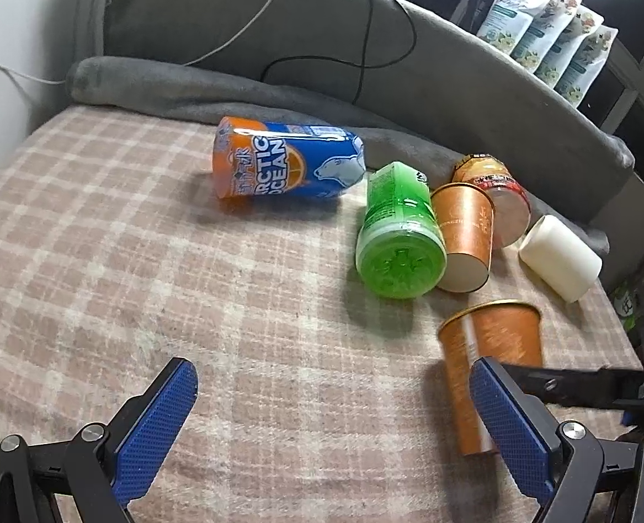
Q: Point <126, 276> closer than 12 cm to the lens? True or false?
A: False
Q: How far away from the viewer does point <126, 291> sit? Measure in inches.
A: Somewhere near 7.3 in.
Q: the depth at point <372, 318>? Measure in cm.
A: 24.0 cm or so.
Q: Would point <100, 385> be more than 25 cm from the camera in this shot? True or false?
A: False
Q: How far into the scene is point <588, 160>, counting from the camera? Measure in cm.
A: 39.6 cm or so.
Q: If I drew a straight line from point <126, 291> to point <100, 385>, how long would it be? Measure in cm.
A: About 6.3 cm apart.
